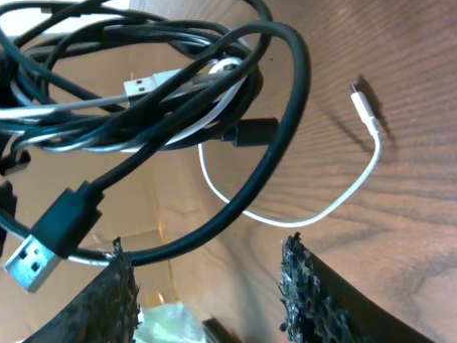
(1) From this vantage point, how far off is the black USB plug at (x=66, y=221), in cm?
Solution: 9.7 centimetres
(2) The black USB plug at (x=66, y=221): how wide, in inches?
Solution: 0.6 inches
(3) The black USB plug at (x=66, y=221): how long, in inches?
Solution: 1.4 inches
